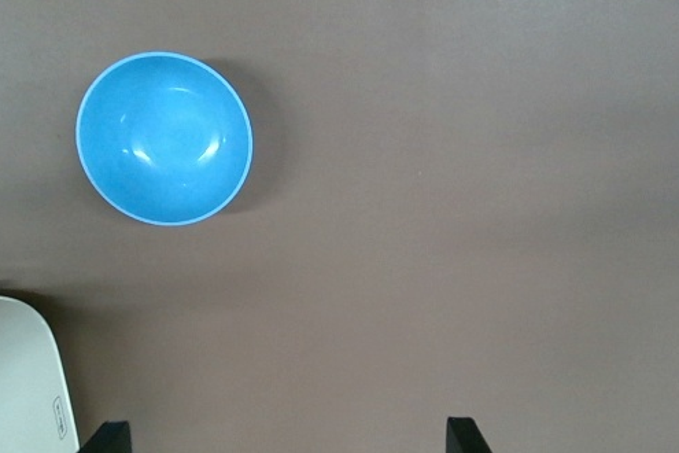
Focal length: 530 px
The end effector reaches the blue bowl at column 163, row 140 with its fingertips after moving 128 mm left, 111 mm up and 301 mm forward.
